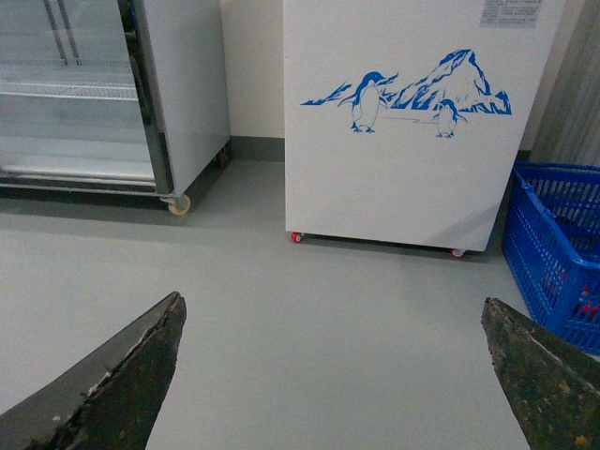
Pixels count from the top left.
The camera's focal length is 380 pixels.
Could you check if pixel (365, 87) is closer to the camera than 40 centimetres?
nope
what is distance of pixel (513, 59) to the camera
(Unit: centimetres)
roughly 66.4 centimetres
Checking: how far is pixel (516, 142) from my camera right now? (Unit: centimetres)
roughly 74.2 centimetres
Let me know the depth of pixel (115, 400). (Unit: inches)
roughly 2.7 inches
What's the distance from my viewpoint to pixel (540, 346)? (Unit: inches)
roughly 3.1 inches
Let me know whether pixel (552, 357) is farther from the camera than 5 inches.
nope
